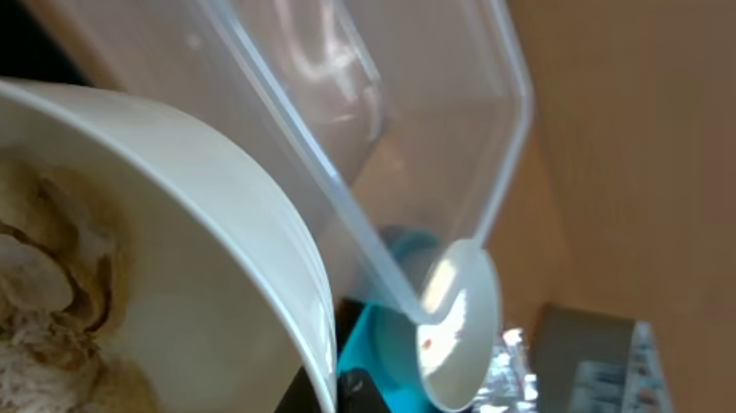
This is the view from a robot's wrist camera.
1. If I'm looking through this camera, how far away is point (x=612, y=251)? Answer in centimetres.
72.1 centimetres
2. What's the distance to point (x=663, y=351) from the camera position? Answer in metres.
0.821 metres
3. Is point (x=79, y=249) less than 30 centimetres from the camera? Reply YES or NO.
YES
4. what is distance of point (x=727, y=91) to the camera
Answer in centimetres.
51.3 centimetres
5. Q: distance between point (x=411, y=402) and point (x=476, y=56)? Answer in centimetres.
25.8 centimetres
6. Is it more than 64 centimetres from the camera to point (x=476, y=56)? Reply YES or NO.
NO
